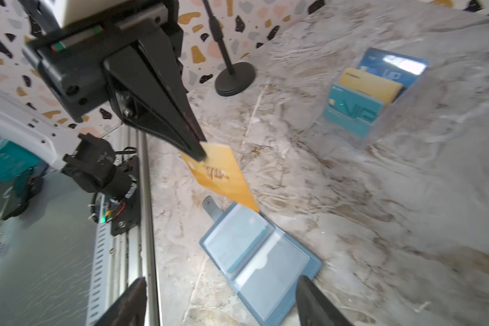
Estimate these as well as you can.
Query: After a pan to centre the teal credit card at (352,109) that stops halfway, on which side of centre does the teal credit card at (352,109) remain, left or right?
Result: right
Query: In the camera image, the golden card at (218,174) is present on which side of the teal credit card at (352,109): right or left?
Result: left
